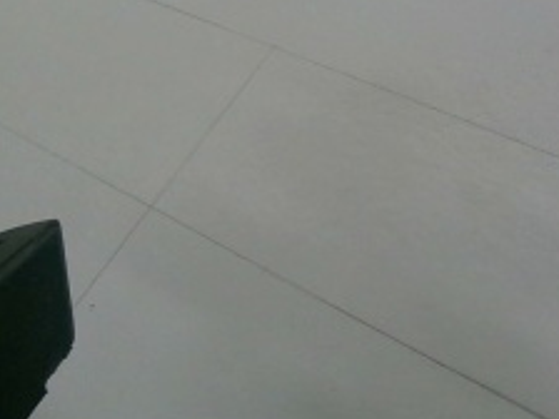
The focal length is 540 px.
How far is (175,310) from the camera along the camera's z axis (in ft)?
0.642

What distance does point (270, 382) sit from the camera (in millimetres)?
181

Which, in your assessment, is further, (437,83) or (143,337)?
(437,83)

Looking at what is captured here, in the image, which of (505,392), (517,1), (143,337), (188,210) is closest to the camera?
(505,392)

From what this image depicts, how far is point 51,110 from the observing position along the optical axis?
24.5cm

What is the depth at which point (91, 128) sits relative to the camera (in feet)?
0.779

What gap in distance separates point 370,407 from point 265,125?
118mm

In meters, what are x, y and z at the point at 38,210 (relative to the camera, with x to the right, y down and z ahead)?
(-0.098, 0.001, 0.222)

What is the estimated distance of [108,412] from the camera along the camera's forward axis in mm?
183

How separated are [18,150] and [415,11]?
188 millimetres

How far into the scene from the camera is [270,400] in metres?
0.178

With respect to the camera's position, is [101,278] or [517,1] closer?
[101,278]

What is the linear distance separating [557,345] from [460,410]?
0.128 ft

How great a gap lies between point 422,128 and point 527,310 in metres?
0.081

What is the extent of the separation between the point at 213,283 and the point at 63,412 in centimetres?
6.7

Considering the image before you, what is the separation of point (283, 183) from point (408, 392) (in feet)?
0.295

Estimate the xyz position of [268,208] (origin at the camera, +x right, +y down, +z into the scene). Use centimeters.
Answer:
(-0.4, 0.0, 21.0)

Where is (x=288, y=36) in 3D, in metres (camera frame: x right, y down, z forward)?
(0.004, -0.080, 0.249)

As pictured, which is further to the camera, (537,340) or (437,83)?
(437,83)

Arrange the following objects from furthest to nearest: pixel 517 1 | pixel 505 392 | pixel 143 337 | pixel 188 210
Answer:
pixel 517 1 > pixel 188 210 > pixel 143 337 > pixel 505 392

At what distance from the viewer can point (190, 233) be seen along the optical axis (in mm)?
209

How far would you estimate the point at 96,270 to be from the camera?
207mm

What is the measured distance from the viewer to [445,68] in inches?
9.07
